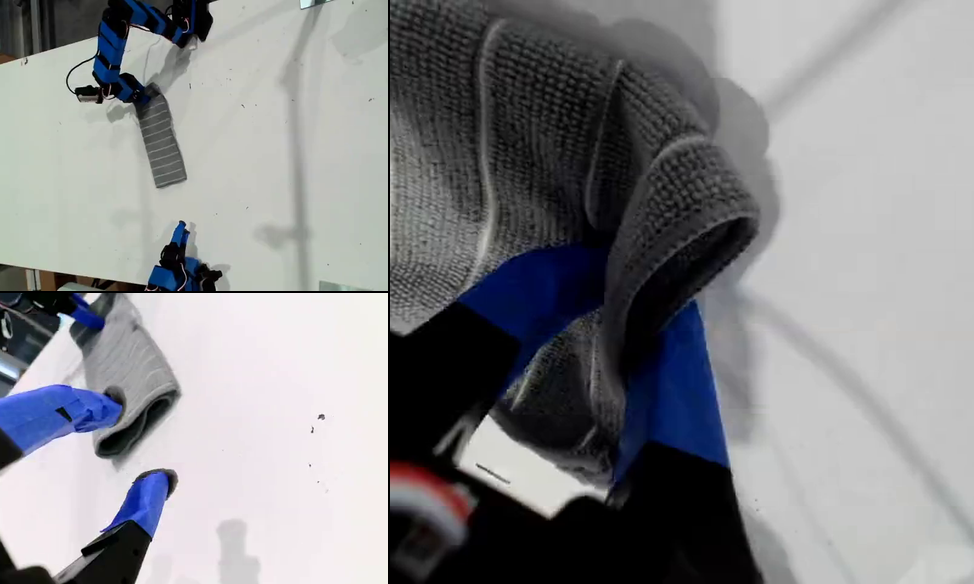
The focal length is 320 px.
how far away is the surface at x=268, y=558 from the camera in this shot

The surface at x=268, y=558 is at a depth of 0.174m.

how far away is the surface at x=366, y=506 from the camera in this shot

The surface at x=366, y=506 is at a depth of 0.153m.

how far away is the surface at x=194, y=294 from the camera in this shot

The surface at x=194, y=294 is at a depth of 0.327m.

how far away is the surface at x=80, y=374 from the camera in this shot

The surface at x=80, y=374 is at a depth of 0.440m.

